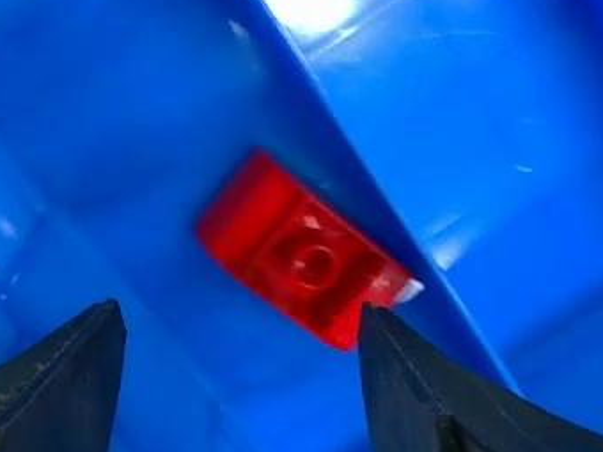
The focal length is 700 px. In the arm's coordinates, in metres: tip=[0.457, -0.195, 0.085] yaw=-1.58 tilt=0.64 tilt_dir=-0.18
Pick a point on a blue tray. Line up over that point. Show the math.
Blue tray: at (529, 31)
Spot straight below the gripper: (224, 258)
Offset right in the picture ≈ 0.090 m
Offset up in the picture ≈ 0.061 m
Picture right, in the arm's axes = (cos(yaw), sin(yaw)) = (cos(-1.58), sin(-1.58)) = (-0.009, -1.000)
Picture up, in the arm's axes = (-sin(yaw), cos(yaw)) = (1.000, -0.009)
Move = offset right × picture right + offset up × picture up = 0.090 × (-0.009, -1.000) + 0.061 × (1.000, -0.009) = (0.060, -0.091) m
Goal = tip + move = (0.457, -0.195) + (0.060, -0.091) = (0.517, -0.286) m
Distance to move = √(0.060² + (-0.091)²) = 0.109 m
Already lined up (within 0.02 m)? 0.109 ≥ 0.02, so no
